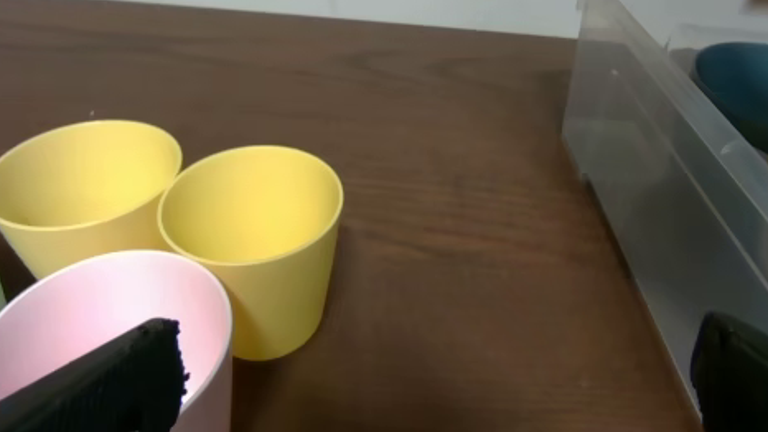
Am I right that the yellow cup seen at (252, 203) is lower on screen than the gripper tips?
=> No.
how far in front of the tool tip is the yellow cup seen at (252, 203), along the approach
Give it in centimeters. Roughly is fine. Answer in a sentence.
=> Projected onto the approach axis, the distance from the fingertips to the yellow cup seen at (252, 203) comes to 16 cm.
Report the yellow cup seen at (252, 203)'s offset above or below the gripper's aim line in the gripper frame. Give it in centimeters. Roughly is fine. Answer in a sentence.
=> The gripper's vertical error to the yellow cup seen at (252, 203), expressed in its own frame, is 7 cm down.
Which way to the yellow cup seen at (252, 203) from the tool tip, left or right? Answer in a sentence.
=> In the photo, the yellow cup seen at (252, 203) is found to the left of the gripper.
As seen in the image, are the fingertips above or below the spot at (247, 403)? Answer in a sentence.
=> In the image, the fingertips are above the spot at (247, 403).
